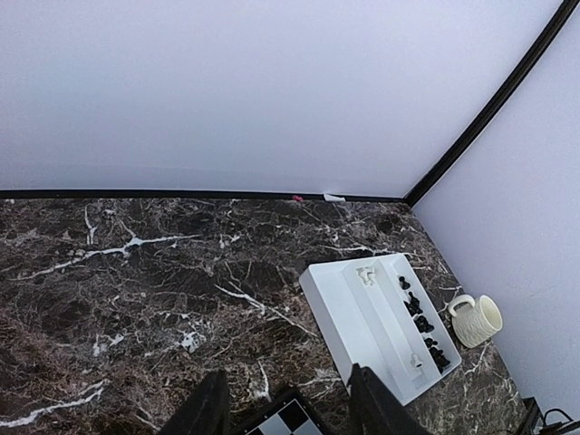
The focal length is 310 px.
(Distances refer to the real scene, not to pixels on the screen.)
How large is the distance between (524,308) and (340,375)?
604 millimetres

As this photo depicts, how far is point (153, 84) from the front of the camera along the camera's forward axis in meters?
0.37

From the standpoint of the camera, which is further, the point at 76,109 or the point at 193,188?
the point at 193,188

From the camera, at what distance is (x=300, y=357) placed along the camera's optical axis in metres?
0.41

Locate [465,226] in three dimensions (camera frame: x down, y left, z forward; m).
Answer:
(0.021, -0.532, 0.799)

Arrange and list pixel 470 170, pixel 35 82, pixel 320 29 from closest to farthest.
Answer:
pixel 35 82
pixel 320 29
pixel 470 170

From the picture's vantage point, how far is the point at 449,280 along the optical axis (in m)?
0.72

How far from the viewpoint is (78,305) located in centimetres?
31.6

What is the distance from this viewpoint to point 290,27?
0.38 m

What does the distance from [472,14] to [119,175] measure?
0.72 meters

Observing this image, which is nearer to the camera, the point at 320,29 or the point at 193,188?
the point at 320,29

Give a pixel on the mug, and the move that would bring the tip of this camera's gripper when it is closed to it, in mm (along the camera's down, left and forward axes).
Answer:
(477, 319), offset (160, -411, 456)

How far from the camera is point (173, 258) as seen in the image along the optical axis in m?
0.43

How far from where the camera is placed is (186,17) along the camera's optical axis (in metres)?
0.31

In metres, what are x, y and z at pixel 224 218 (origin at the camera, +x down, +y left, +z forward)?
(0.000, 0.098, 0.520)

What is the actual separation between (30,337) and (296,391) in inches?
13.24

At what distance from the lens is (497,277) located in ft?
2.33

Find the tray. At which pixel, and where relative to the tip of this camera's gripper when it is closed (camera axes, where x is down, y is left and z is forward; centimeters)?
(349,312), offset (10.3, -11.1, 40.9)

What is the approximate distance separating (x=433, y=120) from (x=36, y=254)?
83.0 centimetres
